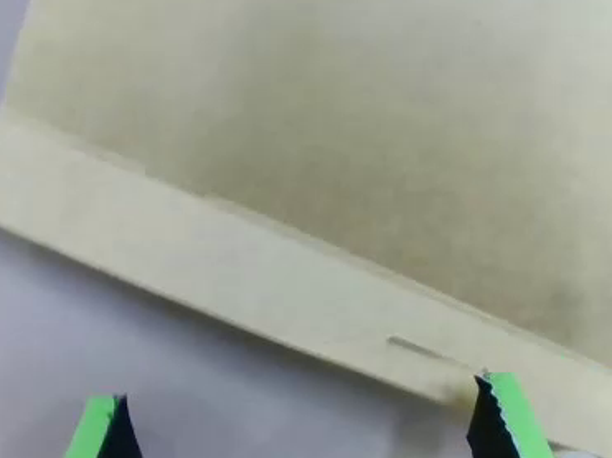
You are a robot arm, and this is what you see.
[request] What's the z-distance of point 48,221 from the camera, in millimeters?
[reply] 138 mm.
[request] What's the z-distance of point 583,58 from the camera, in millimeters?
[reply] 142 mm.
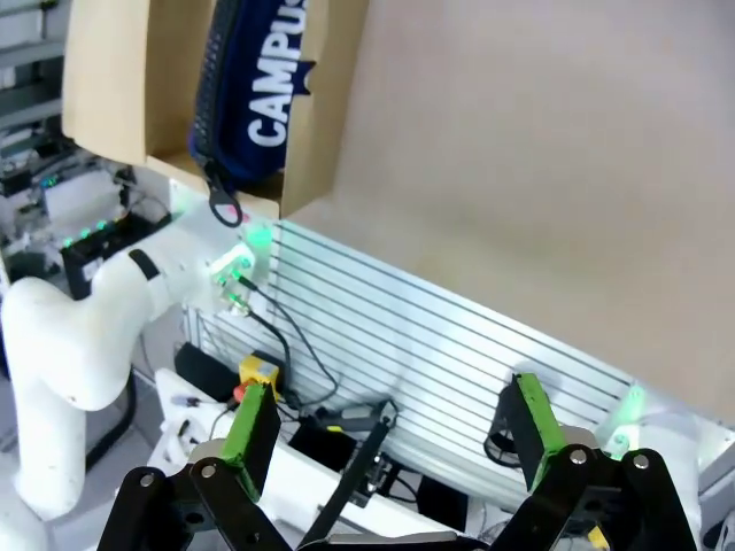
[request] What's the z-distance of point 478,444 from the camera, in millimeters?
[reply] 686 mm.
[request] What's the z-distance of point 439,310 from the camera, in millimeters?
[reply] 594 mm.
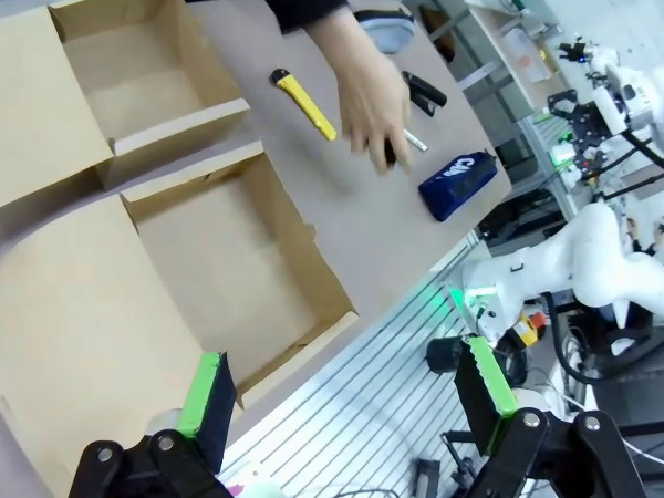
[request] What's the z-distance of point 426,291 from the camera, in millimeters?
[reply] 902 mm.
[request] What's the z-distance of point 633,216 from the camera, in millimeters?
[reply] 2382 mm.
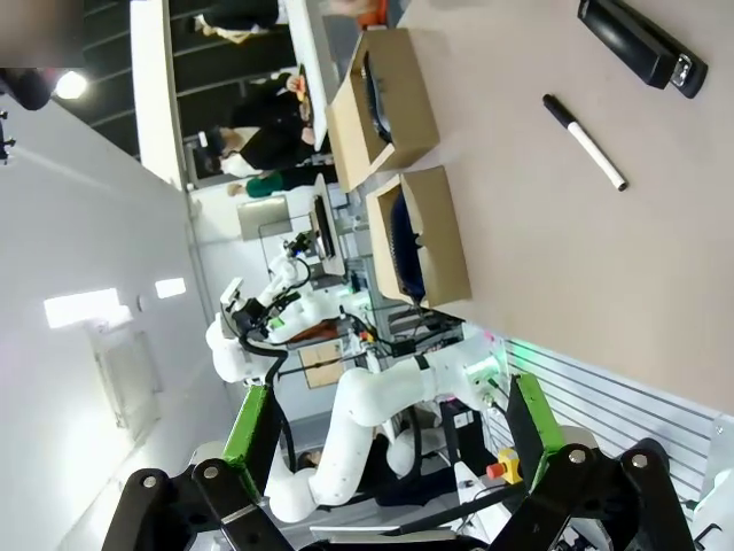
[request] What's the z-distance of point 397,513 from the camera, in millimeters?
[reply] 3441 mm.
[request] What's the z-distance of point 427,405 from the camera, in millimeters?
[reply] 2871 mm.
